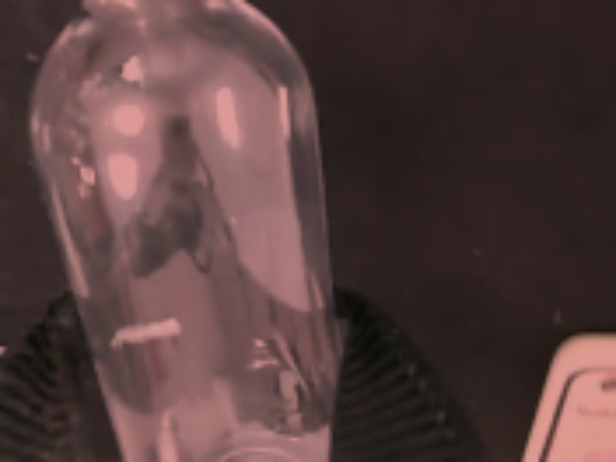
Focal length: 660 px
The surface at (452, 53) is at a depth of 14 centimeters.
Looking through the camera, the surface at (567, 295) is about 17 centimeters away.
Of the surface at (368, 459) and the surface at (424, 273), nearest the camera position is the surface at (368, 459).
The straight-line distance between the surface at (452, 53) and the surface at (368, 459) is 9 centimeters.
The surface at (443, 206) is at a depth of 16 centimeters.
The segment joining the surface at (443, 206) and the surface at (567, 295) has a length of 4 centimeters.
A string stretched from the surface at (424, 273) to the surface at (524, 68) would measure 5 centimeters.
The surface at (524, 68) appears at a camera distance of 14 centimeters.
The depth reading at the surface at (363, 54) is 14 centimeters.
